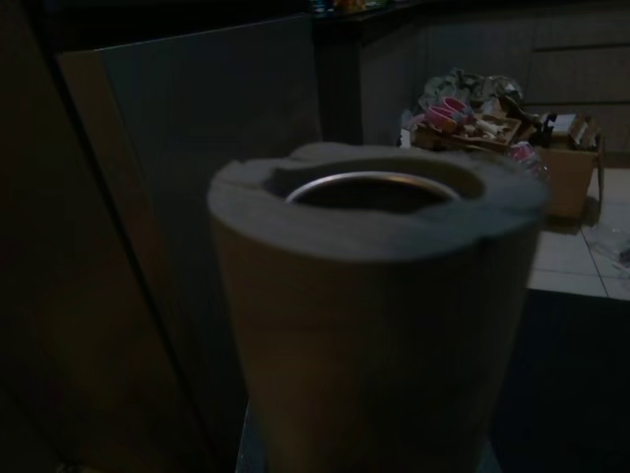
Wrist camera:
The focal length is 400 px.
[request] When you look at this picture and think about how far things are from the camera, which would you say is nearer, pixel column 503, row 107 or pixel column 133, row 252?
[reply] pixel column 133, row 252
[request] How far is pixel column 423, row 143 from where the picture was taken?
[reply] around 1105 millimeters
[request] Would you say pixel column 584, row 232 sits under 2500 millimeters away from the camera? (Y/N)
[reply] Y
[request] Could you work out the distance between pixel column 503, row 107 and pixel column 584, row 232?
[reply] around 468 millimeters
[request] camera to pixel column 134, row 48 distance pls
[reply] around 310 millimeters
